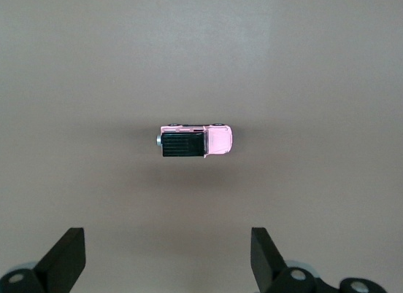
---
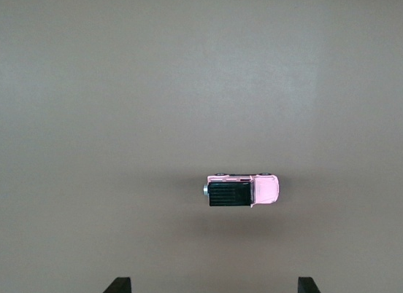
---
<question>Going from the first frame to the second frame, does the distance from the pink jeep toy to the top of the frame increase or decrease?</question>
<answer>increase</answer>
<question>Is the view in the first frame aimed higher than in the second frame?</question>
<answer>no</answer>
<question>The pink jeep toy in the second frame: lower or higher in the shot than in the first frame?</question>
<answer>lower</answer>
